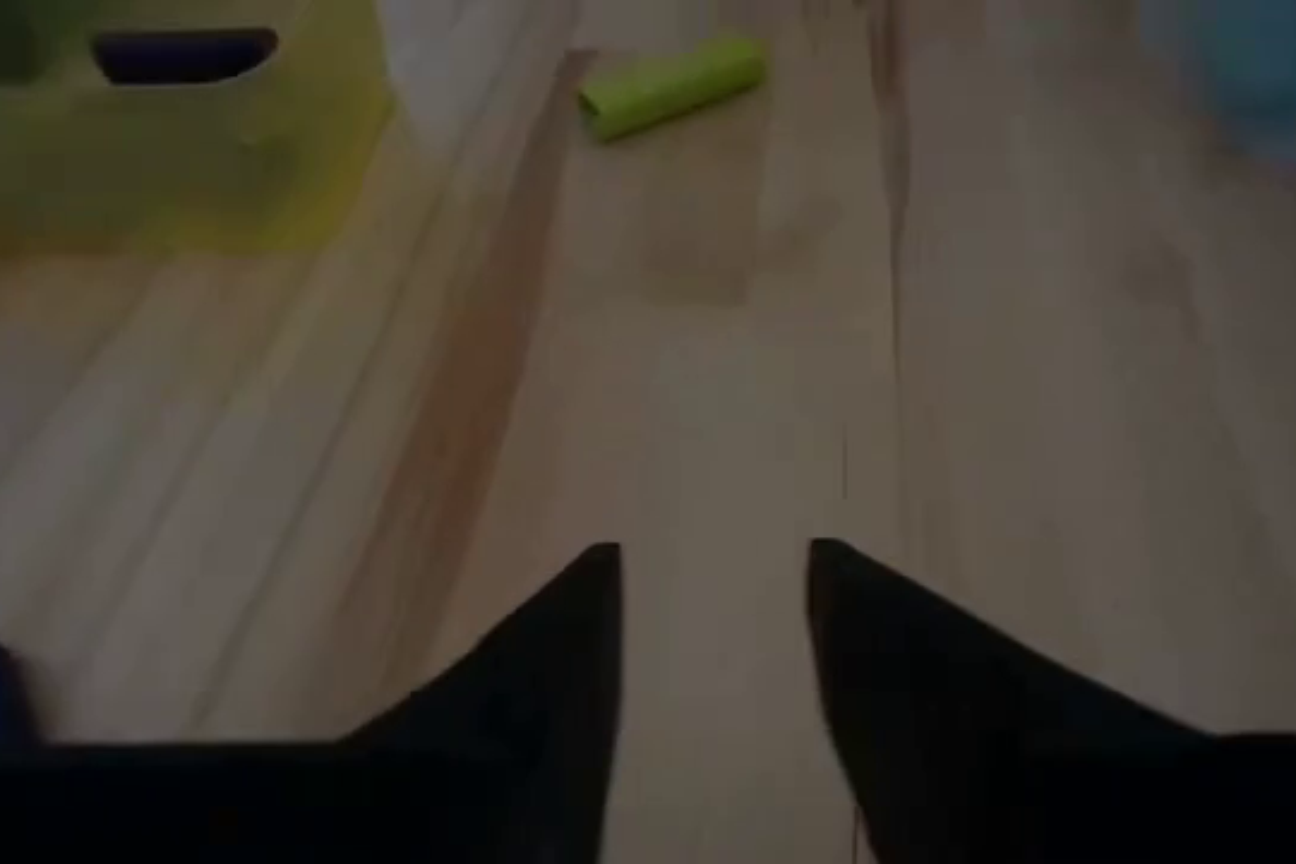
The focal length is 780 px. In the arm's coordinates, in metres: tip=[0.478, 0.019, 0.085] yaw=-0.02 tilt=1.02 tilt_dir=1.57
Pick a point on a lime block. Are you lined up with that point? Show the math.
Lime block: pixel (673, 87)
Spot straight below the gripper: (710, 751)
Offset right in the picture ≈ -0.002 m
Offset up in the picture ≈ 0.240 m
Picture right, in the arm's axes = (cos(yaw), sin(yaw)) = (cos(-0.02), sin(-0.02)) = (1.000, -0.020)
Picture up, in the arm's axes = (-sin(yaw), cos(yaw)) = (0.020, 1.000)
Move = offset right * picture right + offset up * picture up = -0.002 * (1.000, -0.020) + 0.240 * (0.020, 1.000) = (0.003, 0.240) m
New position = tip + move = (0.478, 0.019) + (0.003, 0.240) = (0.481, 0.259) m
Length of the move = sqrt(0.003^2 + 0.240^2) = 0.240 m
Lined up (within 0.02 m)? 0.240 >= 0.02, so no
